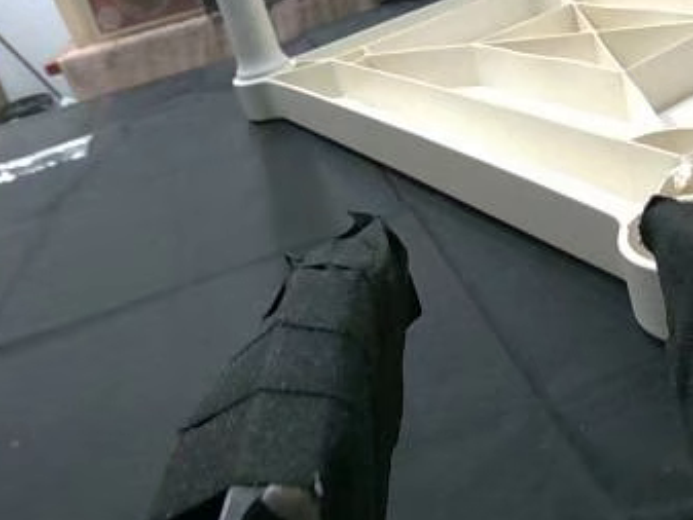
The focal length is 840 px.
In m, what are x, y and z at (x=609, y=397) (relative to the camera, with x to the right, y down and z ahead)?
(0.091, 0.048, 0.289)

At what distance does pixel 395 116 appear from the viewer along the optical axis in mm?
604

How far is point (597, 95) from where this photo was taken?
19.55 inches

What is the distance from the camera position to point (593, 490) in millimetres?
257

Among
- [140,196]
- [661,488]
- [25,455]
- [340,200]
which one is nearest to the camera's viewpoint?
[661,488]

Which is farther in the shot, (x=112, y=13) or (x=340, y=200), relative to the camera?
(x=112, y=13)

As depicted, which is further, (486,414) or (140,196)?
(140,196)

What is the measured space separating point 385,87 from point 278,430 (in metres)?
0.56

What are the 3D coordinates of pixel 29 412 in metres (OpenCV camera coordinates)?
(-0.139, 0.066, 0.408)

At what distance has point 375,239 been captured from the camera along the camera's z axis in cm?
9.5

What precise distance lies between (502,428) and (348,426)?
0.773ft

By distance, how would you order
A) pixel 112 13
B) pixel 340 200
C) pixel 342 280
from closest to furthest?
pixel 342 280
pixel 340 200
pixel 112 13

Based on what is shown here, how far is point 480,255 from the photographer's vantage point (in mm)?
404

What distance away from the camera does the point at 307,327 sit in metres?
0.08

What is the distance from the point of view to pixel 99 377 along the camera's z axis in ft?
1.37

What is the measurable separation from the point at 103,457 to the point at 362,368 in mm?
306

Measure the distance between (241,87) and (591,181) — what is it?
0.39 metres

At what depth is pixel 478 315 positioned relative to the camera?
0.36m

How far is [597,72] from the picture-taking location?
492 millimetres

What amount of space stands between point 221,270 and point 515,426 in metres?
0.23

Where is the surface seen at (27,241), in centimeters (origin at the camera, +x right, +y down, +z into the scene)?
(-21.4, -1.5, 61.2)

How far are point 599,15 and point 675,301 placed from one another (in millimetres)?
573
